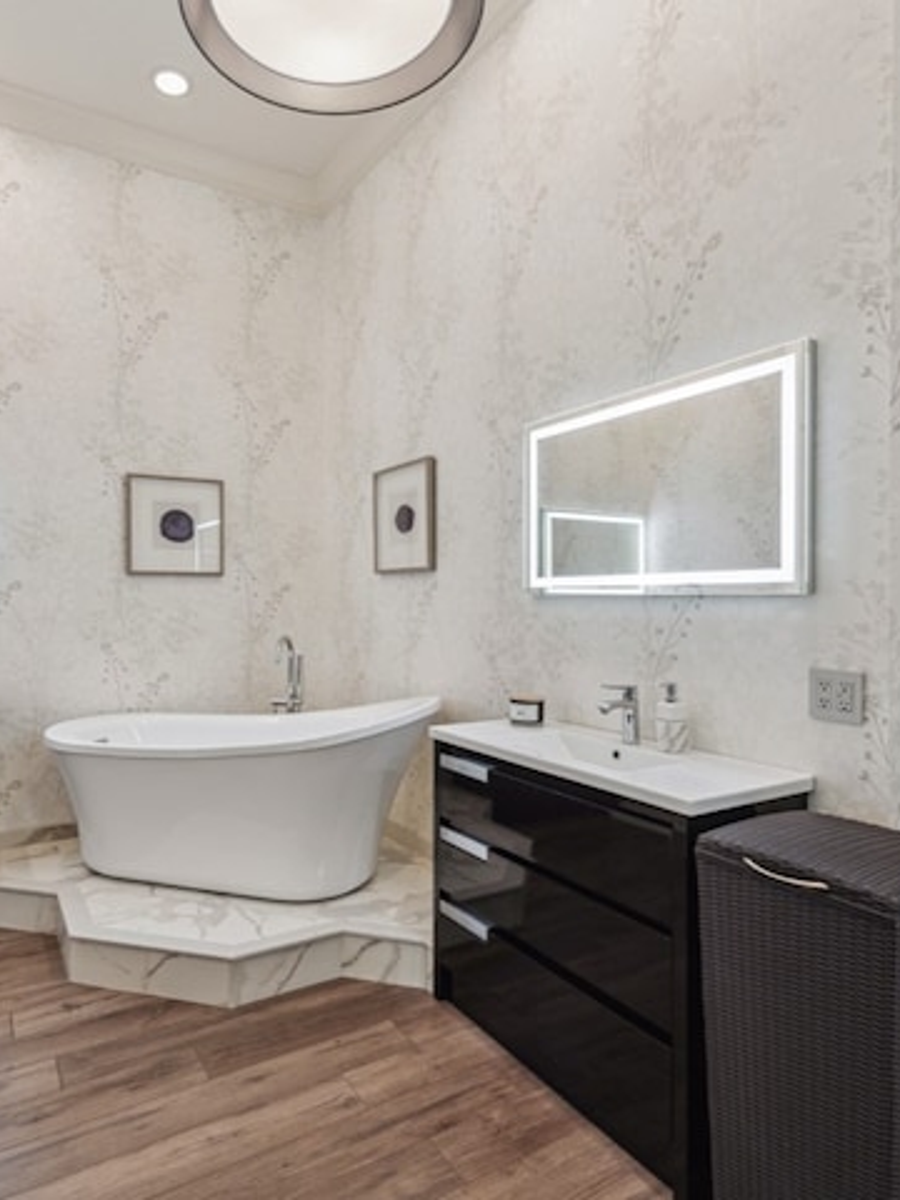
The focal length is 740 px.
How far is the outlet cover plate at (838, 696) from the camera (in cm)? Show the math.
Edges: (808, 696), (867, 696)
True span ≈ 13.3 cm
Span in the image = 867 - 808 = 59 px
Depth = focal length × true span / span in the image = 740 × 13.3 / 59 = 166.8 cm
